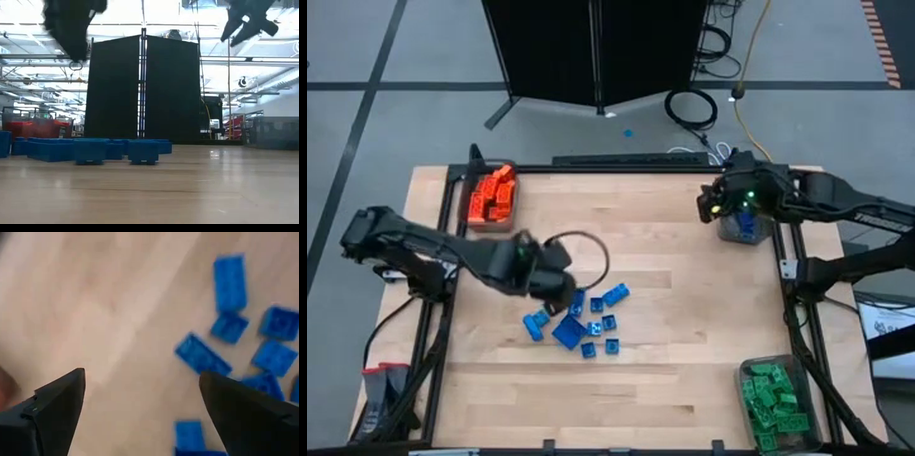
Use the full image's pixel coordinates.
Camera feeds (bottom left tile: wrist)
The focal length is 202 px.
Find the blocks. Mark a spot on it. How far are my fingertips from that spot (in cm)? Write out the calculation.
Where the fingertips would meet: pixel (141, 381), depth ~ 11.0 cm
Blocks: pixel (271, 357), depth ~ 23.0 cm
Ahead = object depth - fingertip depth = 23.0 - 11.0 = 12.0 cm
Right of the fingertips ~ 16.0 cm
Down from the fingertips ~ -0.6 cm
Total distance = sqrt(ahead**2 + right**2 + down**2) = sqrt(12.0**2 + 16.0**2 + (-0.6)**2) = 20.0 cm
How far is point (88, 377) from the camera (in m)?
0.300
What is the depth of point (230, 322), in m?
0.250
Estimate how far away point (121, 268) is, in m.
0.301
